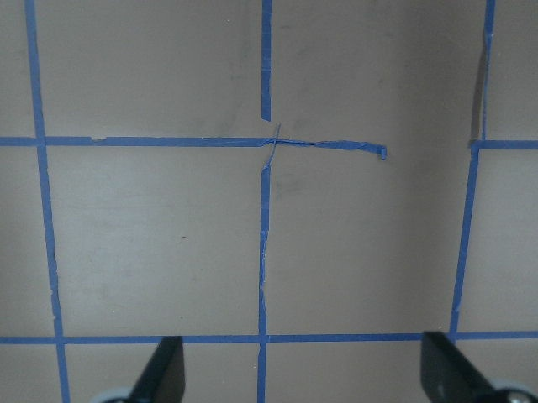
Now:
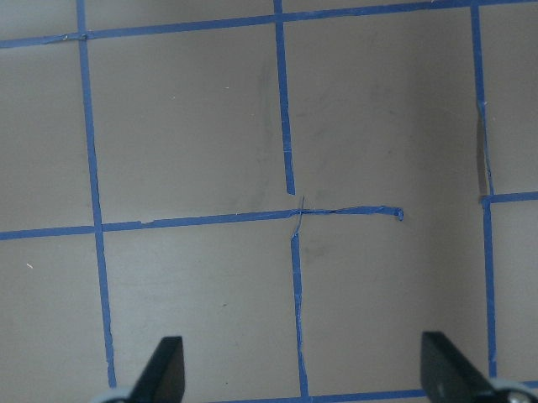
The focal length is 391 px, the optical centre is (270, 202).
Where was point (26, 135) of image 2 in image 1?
out of view
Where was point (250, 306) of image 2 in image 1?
[212, 240]
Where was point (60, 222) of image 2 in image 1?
out of view
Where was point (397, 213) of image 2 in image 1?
[379, 151]
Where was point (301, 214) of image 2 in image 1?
[275, 144]
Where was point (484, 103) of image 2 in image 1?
[491, 35]
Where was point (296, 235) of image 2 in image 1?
[267, 167]
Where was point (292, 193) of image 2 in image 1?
[268, 119]
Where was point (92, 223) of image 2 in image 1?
[33, 135]
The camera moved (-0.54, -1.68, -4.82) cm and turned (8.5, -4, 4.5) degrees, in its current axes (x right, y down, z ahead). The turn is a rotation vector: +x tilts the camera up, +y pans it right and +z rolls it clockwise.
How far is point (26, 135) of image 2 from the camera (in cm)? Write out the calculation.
Same point in image 1: out of view, so can't triangulate
Depth ~ 49.0 cm
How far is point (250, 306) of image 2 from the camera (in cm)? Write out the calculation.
Same point in image 1: (212, 240)
Lens distortion: small
With the camera's turn undone = (212, 240) rotated by (-8.5, 4, -4.5) degrees = (244, 303)
Shift in x = 244 - 250 = -6 px, too small to triangulate
Depth ~ 50.1 cm
